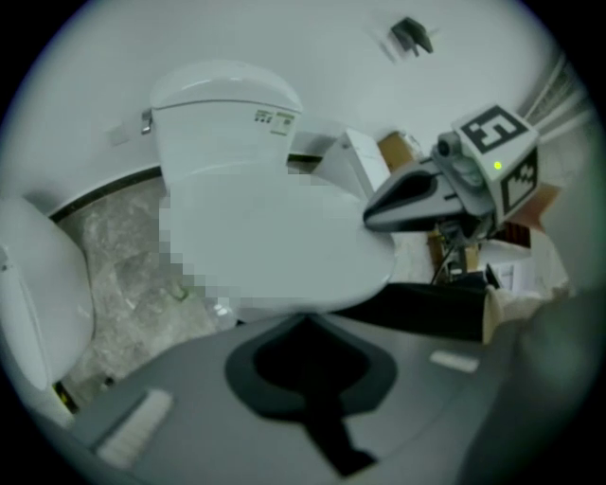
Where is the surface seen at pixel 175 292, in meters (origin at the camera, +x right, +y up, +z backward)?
(-0.615, -0.230, -0.527)

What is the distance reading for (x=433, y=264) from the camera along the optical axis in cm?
275.4

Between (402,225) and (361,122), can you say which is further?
(361,122)

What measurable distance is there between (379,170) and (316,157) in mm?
561

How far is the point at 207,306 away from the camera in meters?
0.604

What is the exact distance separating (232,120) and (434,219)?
0.424 m

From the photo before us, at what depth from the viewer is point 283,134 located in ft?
1.175

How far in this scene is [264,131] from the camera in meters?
0.327

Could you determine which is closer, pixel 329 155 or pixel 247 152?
pixel 247 152

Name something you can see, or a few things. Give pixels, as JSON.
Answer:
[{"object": "lid", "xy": [322, 255]}]

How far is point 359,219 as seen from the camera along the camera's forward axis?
0.178 metres

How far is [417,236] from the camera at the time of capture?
228.7 centimetres

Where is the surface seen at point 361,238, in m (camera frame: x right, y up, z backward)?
(0.063, 0.007, -0.151)

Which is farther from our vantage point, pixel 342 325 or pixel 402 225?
pixel 402 225

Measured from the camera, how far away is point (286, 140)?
0.386 metres

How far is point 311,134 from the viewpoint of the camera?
2.616 ft

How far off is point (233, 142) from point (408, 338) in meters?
0.478

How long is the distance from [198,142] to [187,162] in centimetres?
6.1
